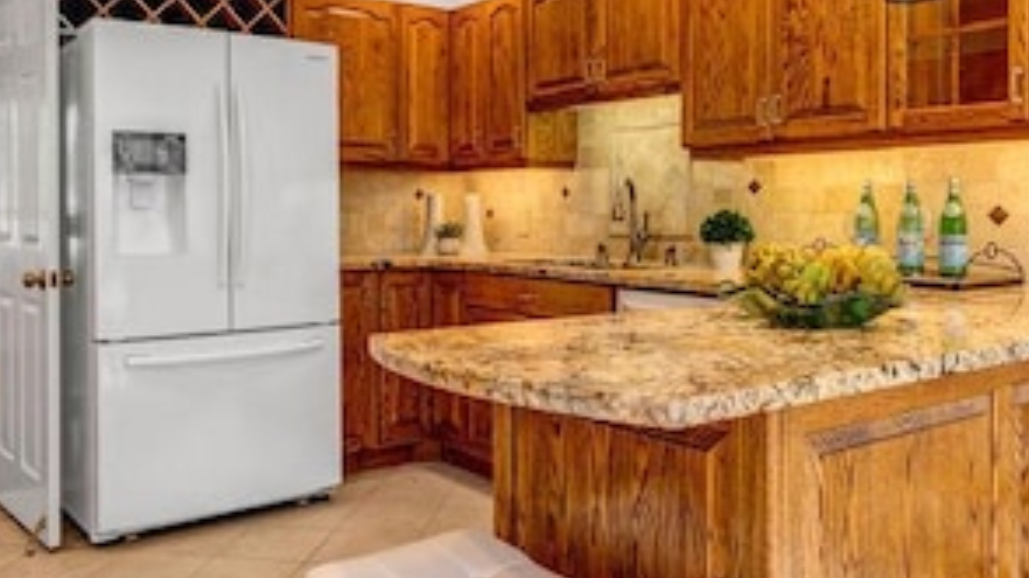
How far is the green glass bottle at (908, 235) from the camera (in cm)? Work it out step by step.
Endpoints: (910, 182), (910, 276)
Real size ≈ 29.3 cm
Apparent size = 276 − 182 = 94 px
Focal length ≈ 970 px
Depth = focal length × real size ÷ apparent size = 970 × 29.3 ÷ 94 = 302.4 cm
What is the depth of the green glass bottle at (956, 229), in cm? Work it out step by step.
Endpoints: (955, 179), (955, 279)
Real size ≈ 29.0 cm
Apparent size = 279 − 179 = 100 px
Depth = focal length × real size ÷ apparent size = 970 × 29.0 ÷ 100 = 281.3 cm
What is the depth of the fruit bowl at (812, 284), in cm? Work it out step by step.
Endpoints: (740, 284), (905, 284)
Real size ≈ 29.7 cm
Apparent size = 905 − 740 = 165 px
Depth = focal length × real size ÷ apparent size = 970 × 29.7 ÷ 165 = 174.6 cm
